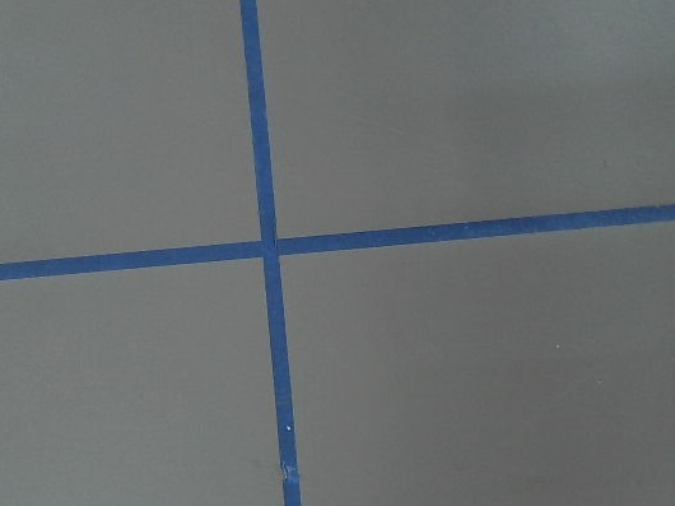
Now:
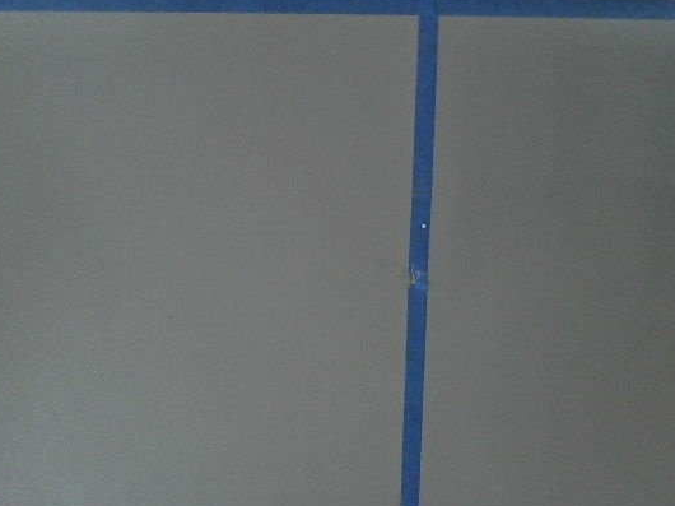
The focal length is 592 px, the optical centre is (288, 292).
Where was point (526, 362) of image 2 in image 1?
out of view
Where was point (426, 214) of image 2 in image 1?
[289, 418]
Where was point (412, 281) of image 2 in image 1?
[284, 475]
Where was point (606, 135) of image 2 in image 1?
[430, 337]
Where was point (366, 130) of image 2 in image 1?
[230, 354]
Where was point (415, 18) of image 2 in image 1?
[260, 259]
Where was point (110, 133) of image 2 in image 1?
[16, 377]
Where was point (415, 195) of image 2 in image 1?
[278, 403]
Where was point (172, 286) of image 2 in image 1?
[79, 502]
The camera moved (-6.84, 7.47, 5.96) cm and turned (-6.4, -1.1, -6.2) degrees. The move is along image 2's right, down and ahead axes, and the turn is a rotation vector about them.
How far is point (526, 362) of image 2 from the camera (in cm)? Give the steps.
In image 1: out of view, so can't triangulate
Depth ≈ 30.7 cm
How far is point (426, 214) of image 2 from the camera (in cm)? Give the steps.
In image 1: (289, 418)
Lens distortion: small
Without the rotation = (289, 418) rotated by (6.4, 1.1, 6.2) degrees = (290, 350)
Disparity in x = 290 - 426 = -136 px
Pixels from centre = 290 - 288 = 2 px
Depth = (focal length · move right - pixels from centre · move ahead) / disparity = (592 · (-6.84) - 2 · 5.96) / (-136) = (-4049.28 - 11.92) / (-136) = -4061.2 / (-136) = 29.9 cm
